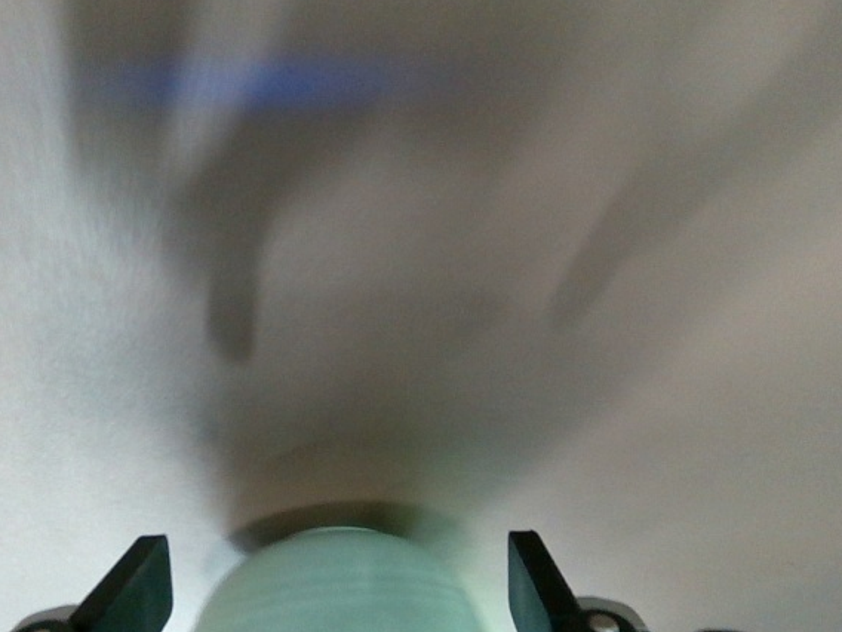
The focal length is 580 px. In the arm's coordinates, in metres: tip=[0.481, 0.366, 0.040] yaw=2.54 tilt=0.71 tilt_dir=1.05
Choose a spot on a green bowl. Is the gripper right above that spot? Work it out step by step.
Green bowl: pixel (332, 588)
Where the gripper would land: (336, 403)
Gap right in the picture ≈ -0.007 m
Gap up in the picture ≈ -0.064 m
Picture right, in the arm's axes = (cos(yaw), sin(yaw)) = (cos(2.54), sin(2.54)) = (-0.824, 0.566)
Picture up, in the arm's axes = (-sin(yaw), cos(yaw)) = (-0.566, -0.824)
Move = gap right * picture right + gap up * picture up = -0.007 * (-0.824, 0.566) + (-0.064) * (-0.566, -0.824) = (0.042, 0.049) m
Goal = tip + move = (0.481, 0.366) + (0.042, 0.049) = (0.523, 0.415) m
Distance to move = sqrt(0.042^2 + 0.049^2) = 0.065 m
Lined up (within 0.02 m)? 0.065 >= 0.02, so no
